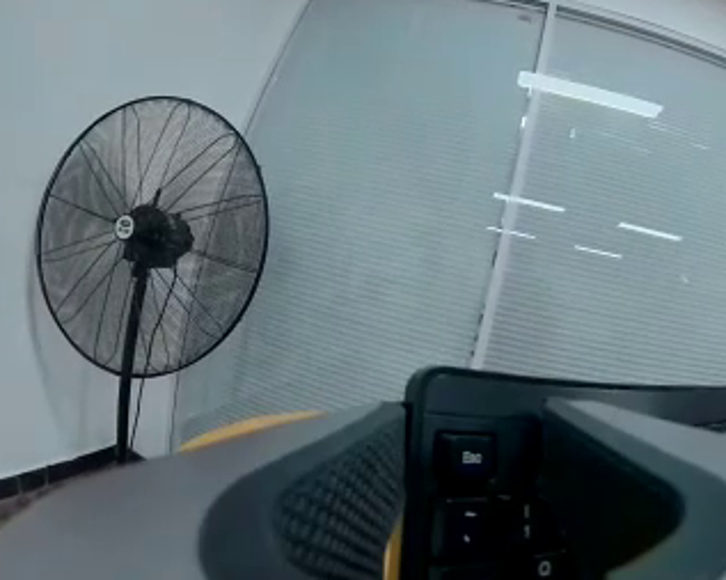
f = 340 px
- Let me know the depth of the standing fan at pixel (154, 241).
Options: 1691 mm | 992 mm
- 992 mm
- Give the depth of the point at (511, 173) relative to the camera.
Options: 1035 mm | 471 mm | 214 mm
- 1035 mm
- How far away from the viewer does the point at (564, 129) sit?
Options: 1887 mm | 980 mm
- 980 mm
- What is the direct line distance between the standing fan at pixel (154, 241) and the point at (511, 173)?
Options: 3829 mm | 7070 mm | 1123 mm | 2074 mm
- 1123 mm
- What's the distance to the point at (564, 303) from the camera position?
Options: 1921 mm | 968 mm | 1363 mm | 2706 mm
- 968 mm
